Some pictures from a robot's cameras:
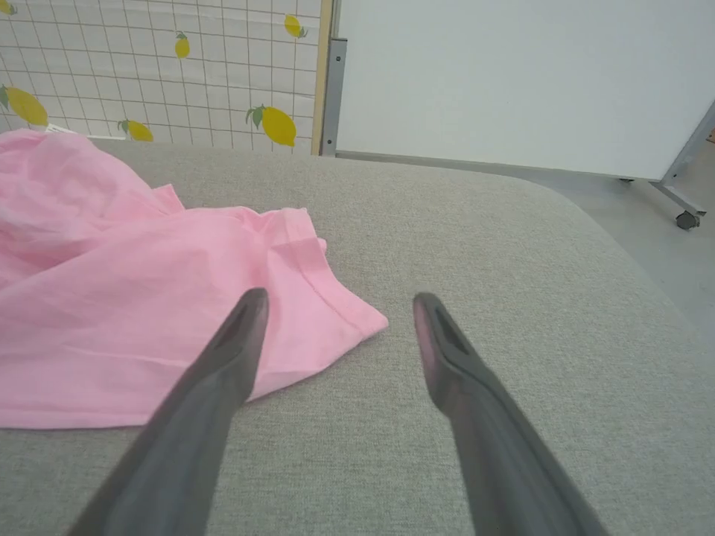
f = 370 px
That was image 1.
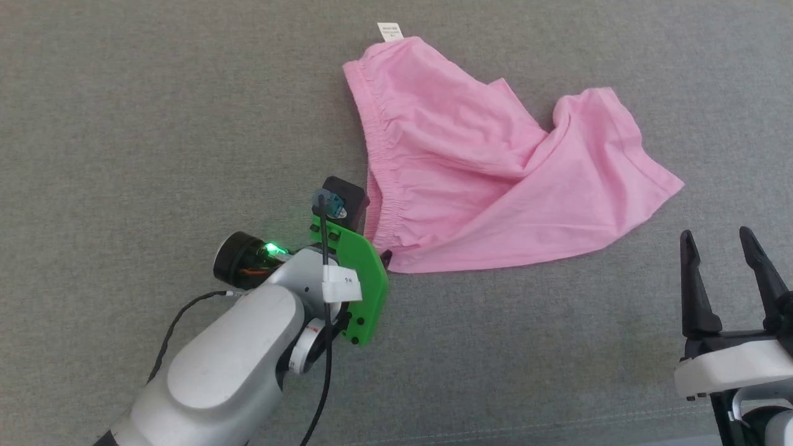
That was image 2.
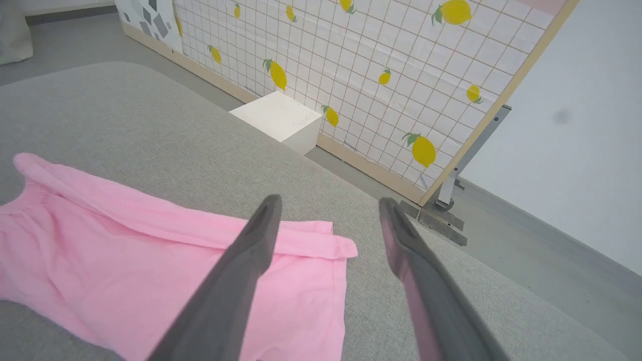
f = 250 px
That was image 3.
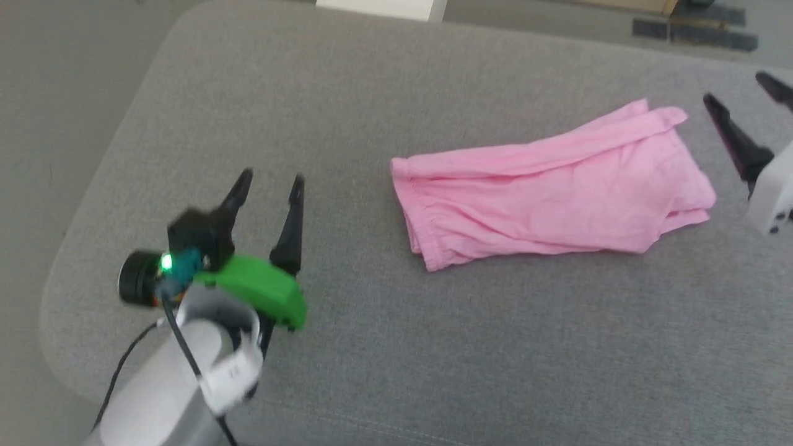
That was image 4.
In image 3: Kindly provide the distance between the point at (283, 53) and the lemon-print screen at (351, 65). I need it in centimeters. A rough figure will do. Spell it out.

Twenty-seven centimetres.

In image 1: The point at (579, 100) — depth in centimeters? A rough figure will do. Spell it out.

One hundred nine centimetres.

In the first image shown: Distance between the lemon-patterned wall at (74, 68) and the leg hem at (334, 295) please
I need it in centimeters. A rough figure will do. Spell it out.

Ninety-one centimetres.

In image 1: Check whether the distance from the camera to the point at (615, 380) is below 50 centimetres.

Yes.

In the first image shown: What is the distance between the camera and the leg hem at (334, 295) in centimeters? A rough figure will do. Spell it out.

Twenty-three centimetres.

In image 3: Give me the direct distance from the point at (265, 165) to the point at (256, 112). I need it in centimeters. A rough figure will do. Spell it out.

Fifty-five centimetres.

